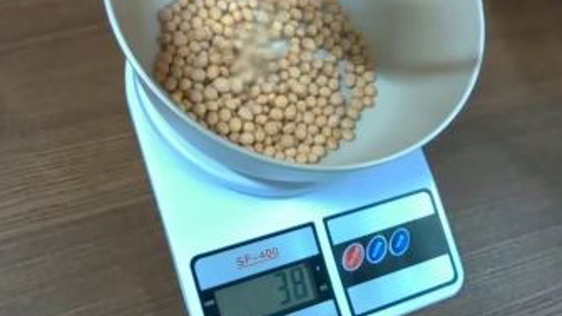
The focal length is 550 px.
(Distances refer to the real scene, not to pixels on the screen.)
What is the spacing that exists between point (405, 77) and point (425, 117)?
4.8cm

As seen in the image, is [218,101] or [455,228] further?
[455,228]

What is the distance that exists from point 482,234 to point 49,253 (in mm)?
246

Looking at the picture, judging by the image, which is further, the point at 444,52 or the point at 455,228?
the point at 455,228

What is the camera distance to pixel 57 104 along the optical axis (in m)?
0.297

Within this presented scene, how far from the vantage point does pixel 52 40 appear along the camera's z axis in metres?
0.310

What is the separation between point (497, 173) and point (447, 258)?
0.080 meters

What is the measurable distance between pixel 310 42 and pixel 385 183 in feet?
0.283

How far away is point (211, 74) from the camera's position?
0.269 metres

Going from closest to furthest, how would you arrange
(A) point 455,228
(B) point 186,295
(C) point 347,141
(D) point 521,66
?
(B) point 186,295
(C) point 347,141
(A) point 455,228
(D) point 521,66

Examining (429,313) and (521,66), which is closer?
(429,313)

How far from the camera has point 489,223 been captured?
0.331m

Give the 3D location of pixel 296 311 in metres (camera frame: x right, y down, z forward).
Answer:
(0.008, 0.078, 0.270)

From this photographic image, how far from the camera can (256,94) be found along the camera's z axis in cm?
27.1

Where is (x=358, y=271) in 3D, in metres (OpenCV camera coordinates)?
(0.041, 0.060, 0.284)

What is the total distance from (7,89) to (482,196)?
0.926 feet

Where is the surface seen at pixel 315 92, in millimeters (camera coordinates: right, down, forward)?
(18, -33, 283)

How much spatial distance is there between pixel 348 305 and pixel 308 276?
2.6cm

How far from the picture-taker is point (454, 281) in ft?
0.973

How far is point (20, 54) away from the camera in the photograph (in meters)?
0.304

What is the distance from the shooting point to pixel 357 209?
291mm

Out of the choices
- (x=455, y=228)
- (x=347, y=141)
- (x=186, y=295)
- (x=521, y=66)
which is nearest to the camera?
(x=186, y=295)

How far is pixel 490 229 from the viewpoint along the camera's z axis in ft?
1.081
